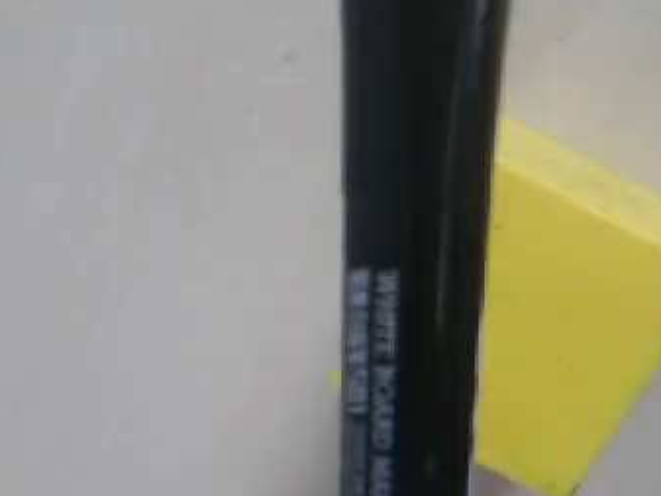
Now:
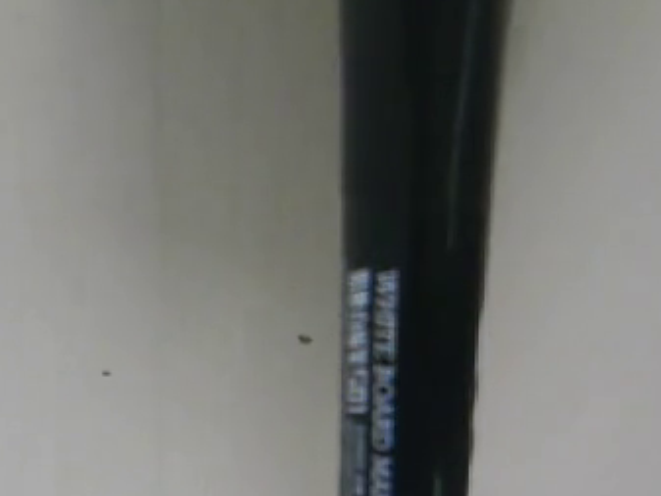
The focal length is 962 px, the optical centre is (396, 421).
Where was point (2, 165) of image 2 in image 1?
[265, 494]
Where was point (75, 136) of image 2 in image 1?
[303, 492]
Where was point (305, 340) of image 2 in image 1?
out of view
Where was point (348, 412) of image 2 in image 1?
moved
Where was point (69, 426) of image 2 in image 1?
out of view
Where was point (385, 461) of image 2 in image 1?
moved
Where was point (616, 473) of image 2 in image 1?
out of view
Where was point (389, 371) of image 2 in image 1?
moved
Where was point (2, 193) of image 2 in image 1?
out of view
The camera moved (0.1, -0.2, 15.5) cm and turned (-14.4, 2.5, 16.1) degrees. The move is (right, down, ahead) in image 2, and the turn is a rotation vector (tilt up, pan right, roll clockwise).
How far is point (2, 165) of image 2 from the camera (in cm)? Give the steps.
Same point in image 1: (265, 494)
Lens distortion: small
With the camera's turn undone = (265, 494) rotated by (14.4, -2.5, -16.1) degrees = (213, 294)
Shift in x = 213 - 2 = 211 px
Pixels from centre = 213 - 396 = -183 px
Depth = (focal length * move right - pixels from centre * move ahead) / shift = (962 * 0.1 - (-183) * 15.5) / 211 = (96.2 - (-2836.5)) / 211 = 2932.7 / 211 = 13.9 cm
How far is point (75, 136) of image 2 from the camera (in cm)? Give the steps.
Same point in image 1: (303, 492)
Lens distortion: small
With the camera's turn undone = (303, 492) rotated by (14.4, -2.5, -16.1) degrees = (249, 281)
Shift in x = 249 - 75 = 174 px
Pixels from centre = 249 - 396 = -147 px
Depth = (focal length * move right - pixels from centre * move ahead) / shift = (962 * 0.1 - (-147) * 15.5) / 174 = (96.2 - (-2278.5)) / 174 = 2374.7 / 174 = 13.6 cm
